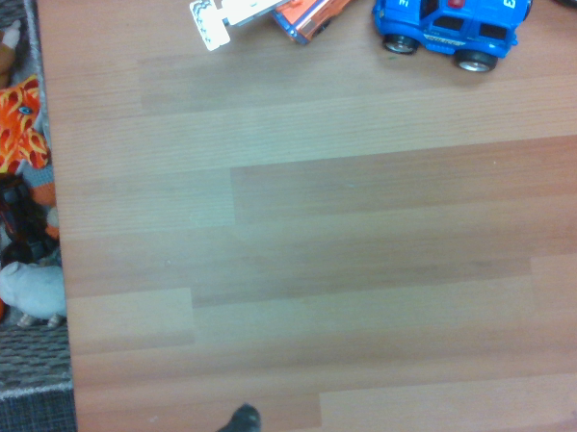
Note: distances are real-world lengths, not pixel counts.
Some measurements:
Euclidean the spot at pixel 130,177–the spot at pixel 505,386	0.301 metres.
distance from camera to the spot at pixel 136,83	0.416 metres.
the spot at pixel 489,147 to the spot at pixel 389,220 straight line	0.087 metres.
